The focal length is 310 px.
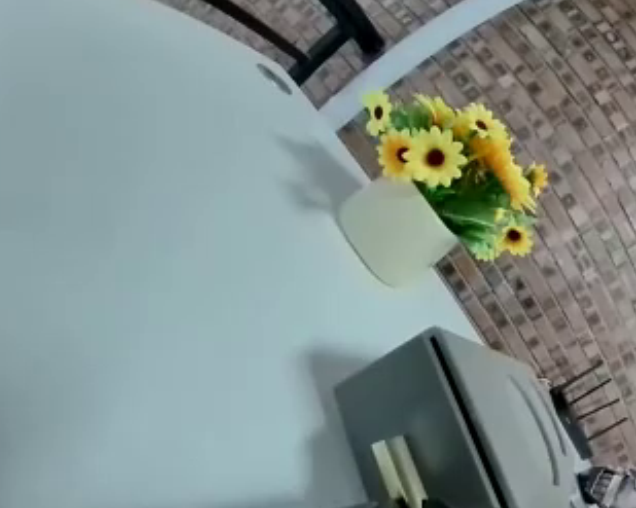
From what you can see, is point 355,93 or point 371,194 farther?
point 355,93

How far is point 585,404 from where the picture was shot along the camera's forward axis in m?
0.822

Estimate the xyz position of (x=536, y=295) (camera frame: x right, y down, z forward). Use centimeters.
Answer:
(76.2, 10.6, 92.8)

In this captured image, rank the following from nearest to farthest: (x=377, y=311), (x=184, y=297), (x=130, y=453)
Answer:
1. (x=130, y=453)
2. (x=184, y=297)
3. (x=377, y=311)

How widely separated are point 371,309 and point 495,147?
0.165 m

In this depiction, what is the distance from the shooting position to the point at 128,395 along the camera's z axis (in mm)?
93

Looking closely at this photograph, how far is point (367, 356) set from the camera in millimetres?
196

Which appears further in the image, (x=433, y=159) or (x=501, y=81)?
(x=501, y=81)

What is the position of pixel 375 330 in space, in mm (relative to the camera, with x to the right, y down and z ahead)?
(42, 56, 226)

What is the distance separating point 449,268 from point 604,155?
683 mm

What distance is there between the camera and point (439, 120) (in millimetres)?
250

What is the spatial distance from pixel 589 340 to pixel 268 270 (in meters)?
1.218

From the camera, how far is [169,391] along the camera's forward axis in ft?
0.339

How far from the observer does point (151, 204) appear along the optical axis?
16.1 centimetres

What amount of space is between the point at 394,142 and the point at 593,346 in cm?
117.8

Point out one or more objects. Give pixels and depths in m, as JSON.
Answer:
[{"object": "box", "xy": [464, 416], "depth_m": 0.096}]

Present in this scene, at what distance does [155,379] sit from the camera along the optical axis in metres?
0.103

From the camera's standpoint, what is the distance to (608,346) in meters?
0.789
